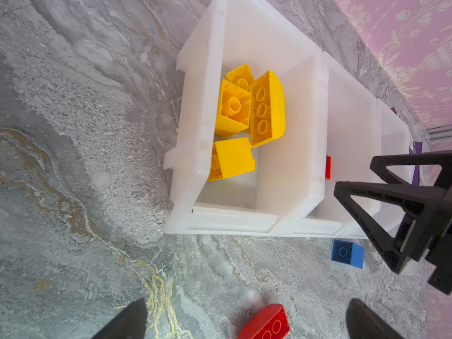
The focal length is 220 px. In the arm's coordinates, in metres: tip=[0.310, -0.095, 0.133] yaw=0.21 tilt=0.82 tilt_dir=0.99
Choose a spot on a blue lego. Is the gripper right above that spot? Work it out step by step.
Blue lego: pixel (348, 252)
Spot straight below the gripper: (161, 258)
Offset right in the image ≈ 0.271 m
Offset up in the image ≈ -0.025 m, after correcting for the viewing angle (in raw pixels, the point is above the landing spot)
Image right, in the arm's axes = (cos(yaw), sin(yaw)) = (cos(0.21), sin(0.21)) = (0.978, 0.208)
Image up, in the arm's axes = (-sin(yaw), cos(yaw)) = (-0.208, 0.978)
Move = offset right · image right + offset up · image up = 0.271 · (0.978, 0.208) + (-0.025) · (-0.208, 0.978) = (0.270, 0.032) m
Target = tip + move = (0.310, -0.095) + (0.270, 0.032) = (0.580, -0.063) m
Length of the move = √(0.270² + 0.032²) = 0.272 m
Lined up (within 0.02 m)? 0.272 ≥ 0.02, so no
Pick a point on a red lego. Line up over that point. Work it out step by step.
Red lego: pixel (264, 332)
Spot straight below the gripper: (161, 258)
Offset right in the image ≈ 0.102 m
Offset up in the image ≈ -0.083 m
Image right, in the arm's axes = (cos(yaw), sin(yaw)) = (cos(0.21), sin(0.21)) = (0.978, 0.208)
Image up, in the arm's axes = (-sin(yaw), cos(yaw)) = (-0.208, 0.978)
Move = offset right · image right + offset up · image up = 0.102 · (0.978, 0.208) + (-0.083) · (-0.208, 0.978) = (0.117, -0.060) m
Target = tip + move = (0.310, -0.095) + (0.117, -0.060) = (0.427, -0.155) m
Length of the move = √(0.117² + (-0.060)²) = 0.131 m
Lined up already (within 0.02 m)? 0.131 ≥ 0.02, so no
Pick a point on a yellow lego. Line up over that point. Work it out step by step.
Yellow lego: pixel (233, 161)
Spot straight below the gripper: (161, 258)
Offset right in the image ≈ 0.053 m
Offset up in the image ≈ 0.082 m
Image right, in the arm's axes = (cos(yaw), sin(yaw)) = (cos(0.21), sin(0.21)) = (0.978, 0.208)
Image up, in the arm's axes = (-sin(yaw), cos(yaw)) = (-0.208, 0.978)
Move = offset right · image right + offset up · image up = 0.053 · (0.978, 0.208) + 0.082 · (-0.208, 0.978) = (0.035, 0.091) m
Target = tip + move = (0.310, -0.095) + (0.035, 0.091) = (0.345, -0.004) m
Length of the move = √(0.035² + 0.091²) = 0.097 m
Lined up already (within 0.02 m)? 0.097 ≥ 0.02, so no
